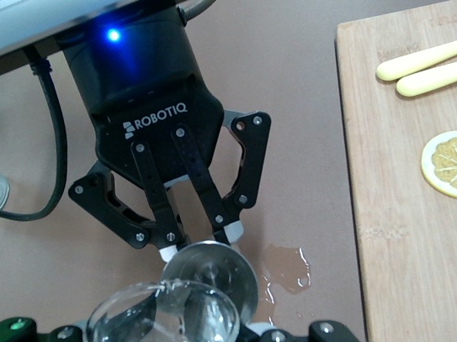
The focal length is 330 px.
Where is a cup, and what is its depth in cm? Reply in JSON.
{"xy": [167, 333], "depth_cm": 12.6}
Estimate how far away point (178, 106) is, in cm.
18.1
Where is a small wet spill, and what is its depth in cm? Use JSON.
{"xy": [285, 268], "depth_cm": 29.2}
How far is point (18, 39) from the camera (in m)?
0.124
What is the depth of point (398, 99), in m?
0.300
